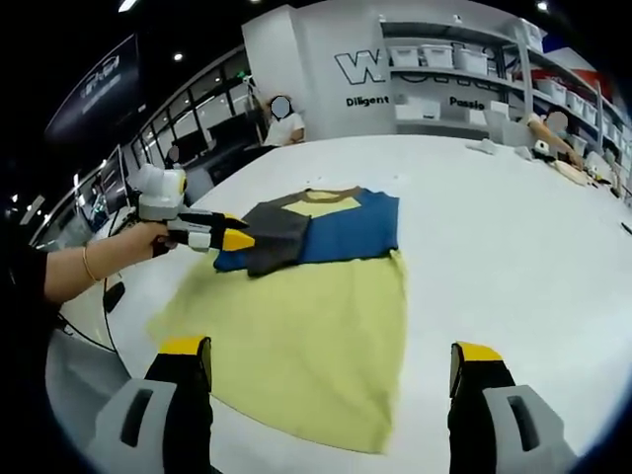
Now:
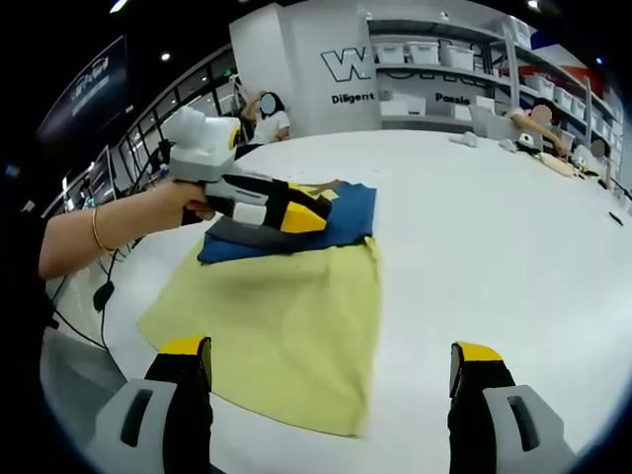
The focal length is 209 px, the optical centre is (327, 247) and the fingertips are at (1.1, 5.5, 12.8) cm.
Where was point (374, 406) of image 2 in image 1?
[399, 422]
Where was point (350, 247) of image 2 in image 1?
[375, 260]
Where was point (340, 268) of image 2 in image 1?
[364, 281]
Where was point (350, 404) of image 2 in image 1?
[374, 421]
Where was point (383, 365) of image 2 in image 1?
[409, 379]
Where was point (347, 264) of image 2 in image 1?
[371, 277]
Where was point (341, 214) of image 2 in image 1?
[363, 225]
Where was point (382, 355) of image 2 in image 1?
[408, 369]
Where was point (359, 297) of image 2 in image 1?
[385, 312]
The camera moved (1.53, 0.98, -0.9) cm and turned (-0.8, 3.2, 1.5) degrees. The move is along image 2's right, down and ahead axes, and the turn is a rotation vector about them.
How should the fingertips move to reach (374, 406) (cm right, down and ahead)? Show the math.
Same point in image 1: (399, 422)
Lens distortion: too large to triangulate
Depth by eye ≈ 13.4 cm
Right of the camera ≈ 3.9 cm
Down from the camera ≈ 13.3 cm
Offset = (right, down, depth) − fingertips = (3.9, 13.3, 13.4) − (1.1, 5.5, 12.8) = (2.8, 7.8, 0.6) cm
Between the fingers? no
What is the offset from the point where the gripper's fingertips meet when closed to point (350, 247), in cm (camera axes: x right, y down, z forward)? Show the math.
Same point in image 1: (375, 260)
Lens distortion: too large to triangulate
Depth by eye ≈ 28.6 cm
Right of the camera = (x − centre x) × depth ÷ focal length = (350 − 327) × 28.6 ÷ 209 = 3.1 cm
Down from the camera = (y − centre y) × depth ÷ focal length = (247 − 247) × 28.6 ÷ 209 = 0.0 cm
Offset = (right, down, depth) − fingertips = (3.1, 0.0, 28.6) − (1.1, 5.5, 12.8) = (2.0, -5.5, 15.8) cm
Between the fingers? no
